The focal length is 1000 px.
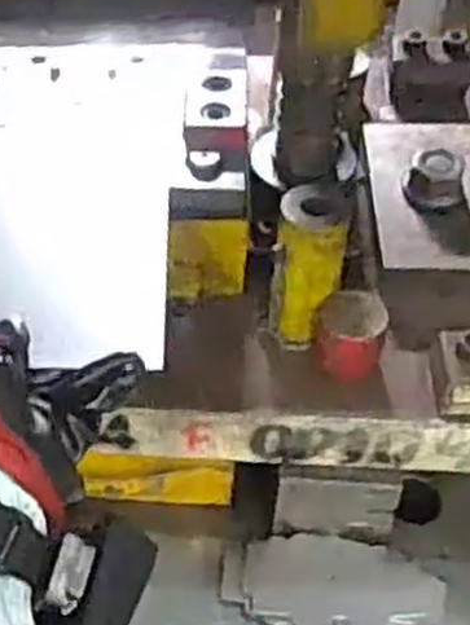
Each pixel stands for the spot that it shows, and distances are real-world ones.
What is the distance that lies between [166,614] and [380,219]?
0.301 m

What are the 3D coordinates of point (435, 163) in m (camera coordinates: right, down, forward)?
(0.132, -0.099, 0.694)

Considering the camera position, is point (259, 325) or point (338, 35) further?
point (259, 325)

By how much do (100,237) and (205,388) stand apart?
0.113m

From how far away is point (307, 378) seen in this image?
624 mm

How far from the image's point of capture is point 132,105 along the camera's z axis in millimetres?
662

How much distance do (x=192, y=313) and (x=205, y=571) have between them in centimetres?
17.1

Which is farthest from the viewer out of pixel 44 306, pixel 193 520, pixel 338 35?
pixel 193 520

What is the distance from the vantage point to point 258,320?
64.5 centimetres

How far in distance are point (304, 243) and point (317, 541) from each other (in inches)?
8.58

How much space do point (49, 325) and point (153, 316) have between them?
0.185 ft

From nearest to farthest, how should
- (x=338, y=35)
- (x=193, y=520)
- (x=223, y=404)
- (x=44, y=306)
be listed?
(x=338, y=35) → (x=44, y=306) → (x=223, y=404) → (x=193, y=520)

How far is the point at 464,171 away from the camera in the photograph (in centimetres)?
71.2

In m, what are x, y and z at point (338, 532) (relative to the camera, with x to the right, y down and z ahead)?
(0.067, 0.146, 0.670)

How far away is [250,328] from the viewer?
0.643 metres

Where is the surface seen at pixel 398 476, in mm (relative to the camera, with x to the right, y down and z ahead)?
(100, 103, 638)

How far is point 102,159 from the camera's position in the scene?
62.8cm

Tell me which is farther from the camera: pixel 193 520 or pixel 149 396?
pixel 193 520

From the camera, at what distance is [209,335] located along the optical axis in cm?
63.9

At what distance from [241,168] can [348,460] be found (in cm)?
19.2

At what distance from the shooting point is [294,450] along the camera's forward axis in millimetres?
625

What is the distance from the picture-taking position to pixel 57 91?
26.45 inches
